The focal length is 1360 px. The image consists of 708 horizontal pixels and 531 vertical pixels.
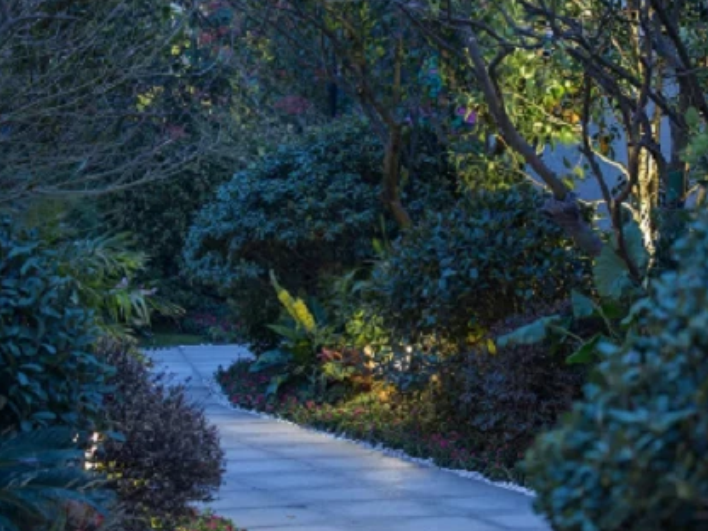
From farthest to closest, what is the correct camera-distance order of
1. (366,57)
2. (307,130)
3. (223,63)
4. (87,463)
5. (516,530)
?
1. (307,130)
2. (366,57)
3. (223,63)
4. (516,530)
5. (87,463)

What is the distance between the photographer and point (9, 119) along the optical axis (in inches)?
310

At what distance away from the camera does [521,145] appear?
947 cm

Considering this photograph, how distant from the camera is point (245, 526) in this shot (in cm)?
867

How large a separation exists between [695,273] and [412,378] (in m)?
8.92

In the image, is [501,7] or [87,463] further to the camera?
[501,7]

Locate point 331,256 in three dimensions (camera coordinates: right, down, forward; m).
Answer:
(-0.27, -0.11, 15.84)

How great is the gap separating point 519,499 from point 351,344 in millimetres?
5135

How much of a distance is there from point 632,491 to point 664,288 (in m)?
0.57

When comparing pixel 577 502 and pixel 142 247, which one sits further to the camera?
pixel 142 247

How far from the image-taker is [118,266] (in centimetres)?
1135

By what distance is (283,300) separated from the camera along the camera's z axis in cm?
1473

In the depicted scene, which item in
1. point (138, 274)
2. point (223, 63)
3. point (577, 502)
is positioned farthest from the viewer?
point (138, 274)

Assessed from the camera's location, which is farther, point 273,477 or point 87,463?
point 273,477

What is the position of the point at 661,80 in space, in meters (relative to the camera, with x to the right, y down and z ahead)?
(2.20, -1.33, 9.72)

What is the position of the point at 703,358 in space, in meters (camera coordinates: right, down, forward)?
(0.77, 0.20, 2.98)

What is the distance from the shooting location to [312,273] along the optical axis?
16254 mm

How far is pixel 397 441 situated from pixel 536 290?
180 cm

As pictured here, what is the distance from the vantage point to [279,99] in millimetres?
21653

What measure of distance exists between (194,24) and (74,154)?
4.05 ft

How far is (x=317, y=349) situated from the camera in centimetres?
1491

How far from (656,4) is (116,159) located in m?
5.41

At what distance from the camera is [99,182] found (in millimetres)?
12242
